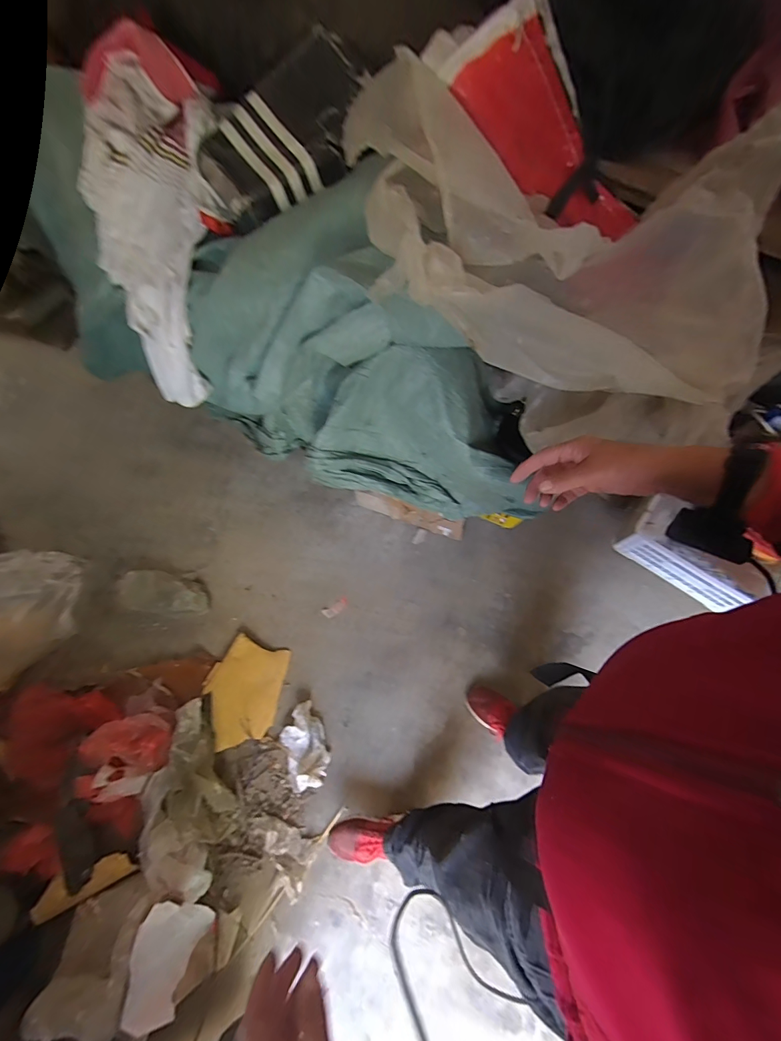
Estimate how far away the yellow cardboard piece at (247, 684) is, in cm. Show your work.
Opposite edges: (248, 635), (217, 752)
Physical size: about 35.5 cm
Size in the image = sqrt((248 - 217)^2 + (752 - 635)^2) = 121 px
Focal length: about 390 px
Distance from the camera = focal length * physical size / size in the image = 390 * 35.5 / 121 = 114.4 cm
